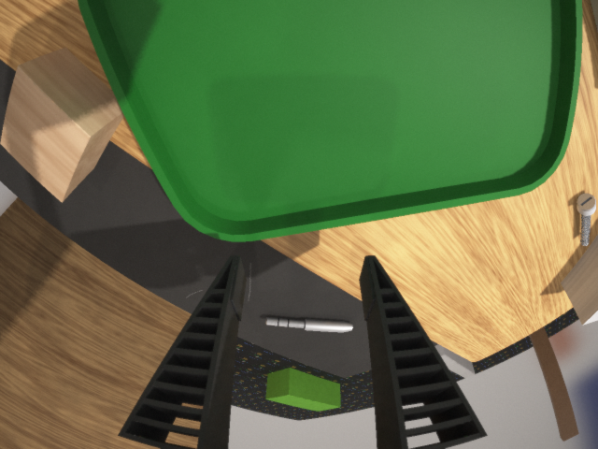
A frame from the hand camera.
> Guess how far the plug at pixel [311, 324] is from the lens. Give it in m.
0.205 m
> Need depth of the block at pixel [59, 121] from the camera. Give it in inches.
2.9 in
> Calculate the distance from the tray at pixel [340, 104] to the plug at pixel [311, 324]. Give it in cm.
15.9 cm
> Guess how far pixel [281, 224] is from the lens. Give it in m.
0.132 m
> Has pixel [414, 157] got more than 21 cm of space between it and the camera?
nope
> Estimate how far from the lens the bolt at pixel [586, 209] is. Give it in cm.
11.4 cm
